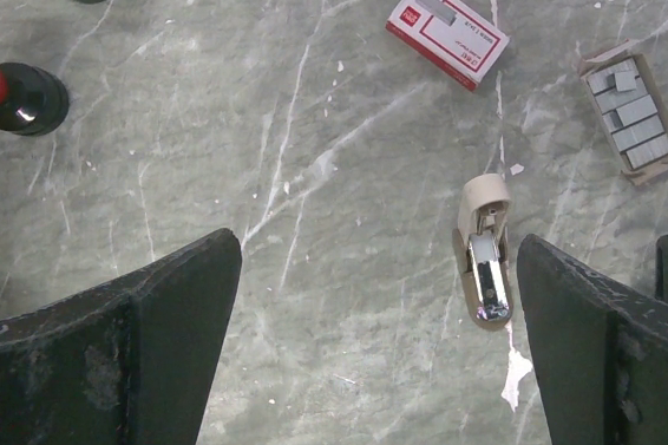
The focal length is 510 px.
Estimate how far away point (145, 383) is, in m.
0.09
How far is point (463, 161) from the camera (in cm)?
32.4
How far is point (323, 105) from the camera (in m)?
0.32
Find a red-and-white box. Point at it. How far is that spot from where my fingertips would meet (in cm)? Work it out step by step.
Where the fingertips would meet: pixel (376, 242), depth ~ 14.9 cm
Red-and-white box: pixel (434, 23), depth ~ 31.0 cm
Ahead = object depth - fingertip depth = 31.0 - 14.9 = 16.1 cm
Right of the fingertips ~ 2.9 cm
Down from the fingertips ~ -11.5 cm
Distance = sqrt(ahead**2 + right**2 + down**2) = sqrt(16.1**2 + 2.9**2 + (-11.5)**2) = 20.0 cm
